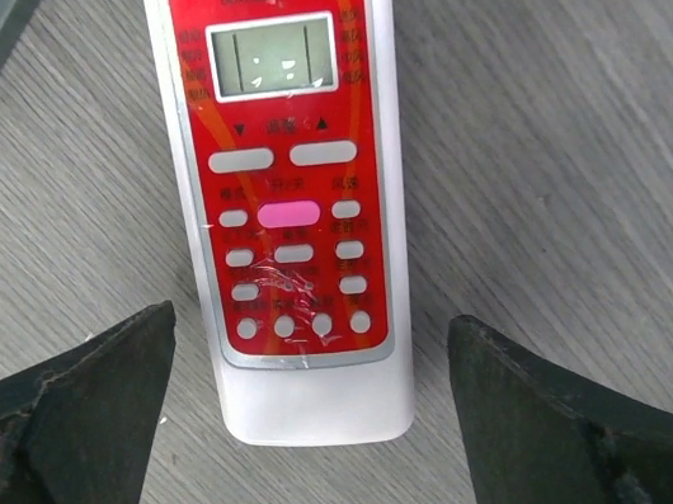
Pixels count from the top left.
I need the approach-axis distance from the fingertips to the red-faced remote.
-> 1.1 cm
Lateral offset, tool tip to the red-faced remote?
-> Left: 0.5 cm
